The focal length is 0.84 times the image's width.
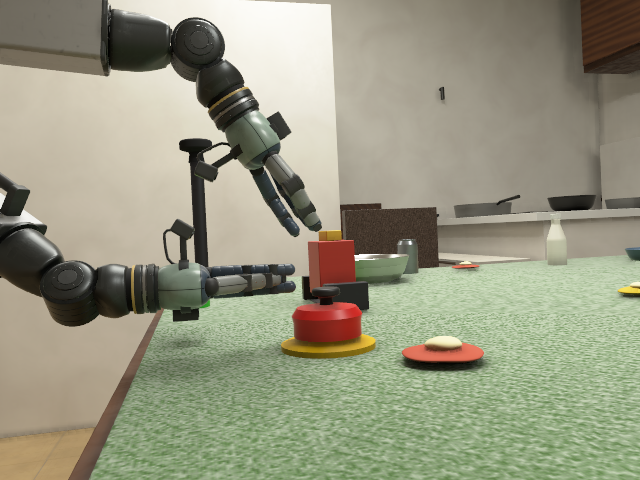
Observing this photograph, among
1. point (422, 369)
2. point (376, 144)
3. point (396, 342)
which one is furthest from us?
point (376, 144)

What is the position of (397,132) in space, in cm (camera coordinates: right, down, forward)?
(56.1, -77.8, 391.6)

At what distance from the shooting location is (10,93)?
2.53m

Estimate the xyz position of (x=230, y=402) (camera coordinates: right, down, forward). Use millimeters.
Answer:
(-79, 144, 479)

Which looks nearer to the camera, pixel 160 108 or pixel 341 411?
pixel 341 411

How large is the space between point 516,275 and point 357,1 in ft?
9.74

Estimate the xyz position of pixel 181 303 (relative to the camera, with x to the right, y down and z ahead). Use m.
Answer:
(-0.162, 0.074, 0.632)

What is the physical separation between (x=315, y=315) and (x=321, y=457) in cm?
29.8

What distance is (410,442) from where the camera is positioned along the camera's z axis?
37.2 cm

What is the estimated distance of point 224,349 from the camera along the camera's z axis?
0.70 m

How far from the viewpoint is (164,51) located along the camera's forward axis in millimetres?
619

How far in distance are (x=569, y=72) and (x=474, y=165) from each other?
1.11 metres

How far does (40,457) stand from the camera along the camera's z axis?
2.29 m

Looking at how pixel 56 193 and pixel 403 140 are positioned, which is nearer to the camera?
pixel 56 193

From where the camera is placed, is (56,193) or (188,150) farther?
(56,193)

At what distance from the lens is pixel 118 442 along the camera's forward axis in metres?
0.40

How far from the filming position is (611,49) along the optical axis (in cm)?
360.6

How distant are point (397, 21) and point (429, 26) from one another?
24.9cm

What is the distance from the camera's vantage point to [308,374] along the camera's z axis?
56.1cm

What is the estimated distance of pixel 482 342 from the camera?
67.3 centimetres

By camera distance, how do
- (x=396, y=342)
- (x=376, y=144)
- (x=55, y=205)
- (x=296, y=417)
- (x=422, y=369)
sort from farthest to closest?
1. (x=376, y=144)
2. (x=55, y=205)
3. (x=396, y=342)
4. (x=422, y=369)
5. (x=296, y=417)

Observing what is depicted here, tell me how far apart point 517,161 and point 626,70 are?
0.96 meters

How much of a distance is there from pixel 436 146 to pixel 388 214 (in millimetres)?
1626
